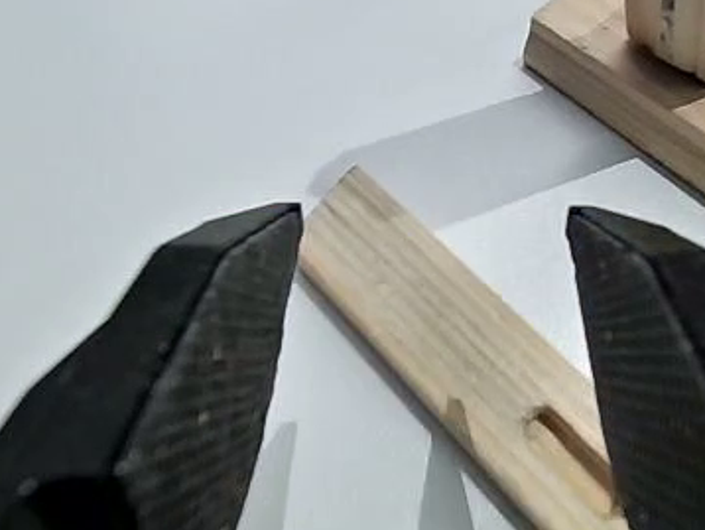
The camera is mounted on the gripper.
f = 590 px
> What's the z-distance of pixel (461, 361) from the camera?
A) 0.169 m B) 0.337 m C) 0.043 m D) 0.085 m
A) 0.169 m
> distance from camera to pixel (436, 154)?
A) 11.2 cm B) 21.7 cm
B) 21.7 cm
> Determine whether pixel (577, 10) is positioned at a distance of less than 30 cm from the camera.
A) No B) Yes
B) Yes
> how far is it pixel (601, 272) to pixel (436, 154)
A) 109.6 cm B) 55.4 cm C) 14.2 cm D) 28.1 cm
C) 14.2 cm
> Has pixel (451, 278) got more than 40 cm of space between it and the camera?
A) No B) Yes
A) No
